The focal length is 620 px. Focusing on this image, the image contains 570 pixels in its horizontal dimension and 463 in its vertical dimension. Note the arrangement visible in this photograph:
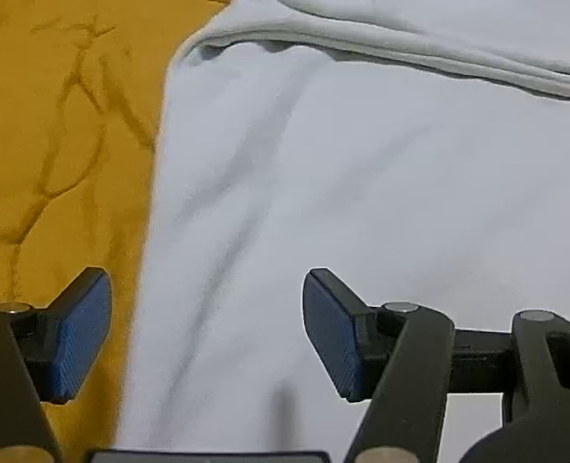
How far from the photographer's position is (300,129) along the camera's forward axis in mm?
274

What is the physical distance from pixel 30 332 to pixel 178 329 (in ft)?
0.33

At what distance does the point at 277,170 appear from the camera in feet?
0.85

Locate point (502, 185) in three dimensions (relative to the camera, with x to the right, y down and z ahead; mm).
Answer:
(101, -19, 278)

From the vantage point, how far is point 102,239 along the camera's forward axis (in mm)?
214

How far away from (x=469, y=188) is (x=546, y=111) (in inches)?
3.17

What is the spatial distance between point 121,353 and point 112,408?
0.02m

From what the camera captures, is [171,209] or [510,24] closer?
[171,209]

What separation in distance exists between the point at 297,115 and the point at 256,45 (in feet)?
0.14

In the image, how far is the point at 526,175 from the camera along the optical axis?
0.28 meters

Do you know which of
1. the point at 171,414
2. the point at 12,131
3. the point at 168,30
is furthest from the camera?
the point at 168,30

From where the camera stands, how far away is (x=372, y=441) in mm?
72

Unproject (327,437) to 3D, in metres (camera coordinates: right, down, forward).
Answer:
(0.015, 0.070, 0.204)

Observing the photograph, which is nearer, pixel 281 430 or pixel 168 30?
pixel 281 430

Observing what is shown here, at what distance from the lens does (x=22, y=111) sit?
0.794 ft

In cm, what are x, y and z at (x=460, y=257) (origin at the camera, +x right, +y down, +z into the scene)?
(7.3, 1.2, 25.3)

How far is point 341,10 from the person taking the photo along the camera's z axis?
0.32m

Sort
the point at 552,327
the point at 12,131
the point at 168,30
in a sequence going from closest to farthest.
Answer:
the point at 552,327 < the point at 12,131 < the point at 168,30

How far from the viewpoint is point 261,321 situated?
0.22m

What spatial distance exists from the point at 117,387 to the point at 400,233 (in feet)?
0.42

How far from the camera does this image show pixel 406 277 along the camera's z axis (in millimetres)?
245

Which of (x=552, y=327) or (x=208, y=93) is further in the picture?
(x=208, y=93)

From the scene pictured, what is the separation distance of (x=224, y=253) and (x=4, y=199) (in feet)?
0.28
